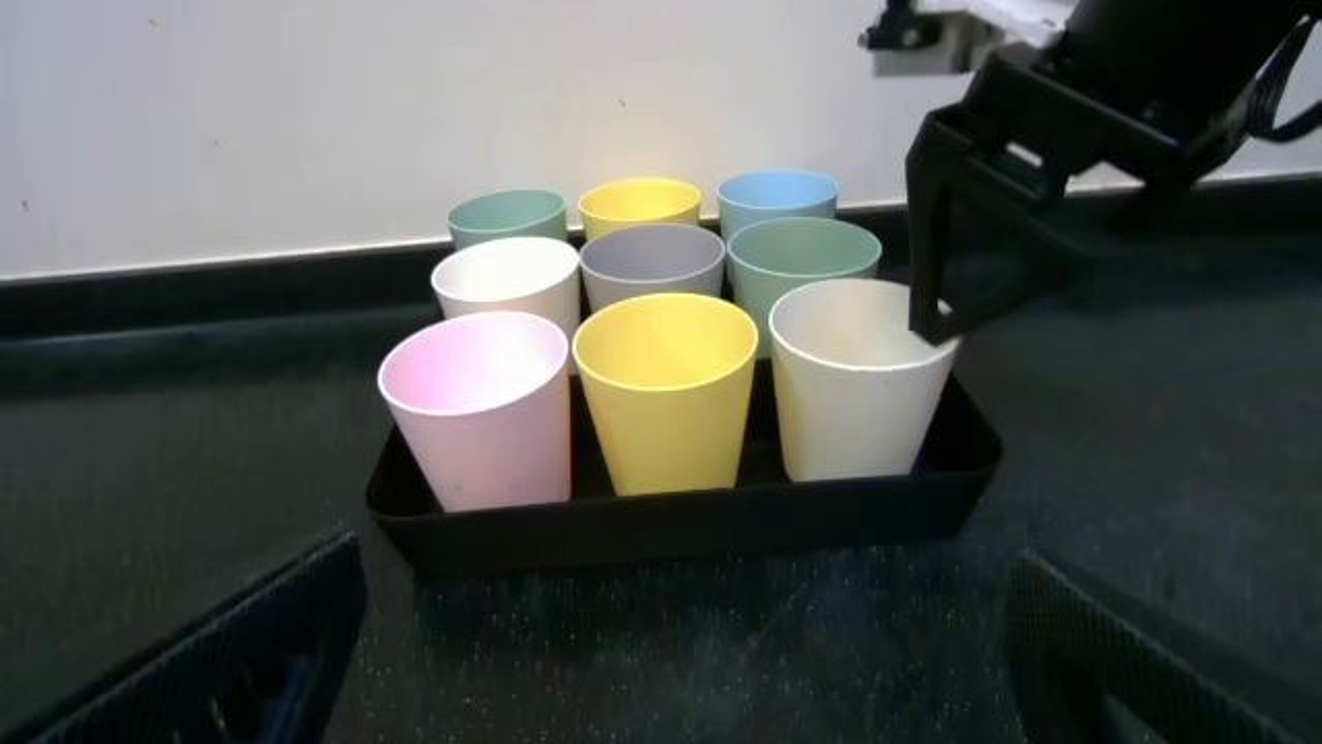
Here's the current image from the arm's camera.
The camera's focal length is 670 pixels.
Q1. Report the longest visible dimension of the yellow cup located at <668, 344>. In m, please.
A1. The estimated length of the yellow cup located at <668, 344> is 0.087 m.

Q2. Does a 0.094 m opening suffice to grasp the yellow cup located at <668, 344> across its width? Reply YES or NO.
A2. YES

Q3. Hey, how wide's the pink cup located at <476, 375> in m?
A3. In reality, the pink cup located at <476, 375> is 0.065 m wide.

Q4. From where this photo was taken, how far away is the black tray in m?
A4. The distance between the camera and the black tray comes out to 0.272 m.

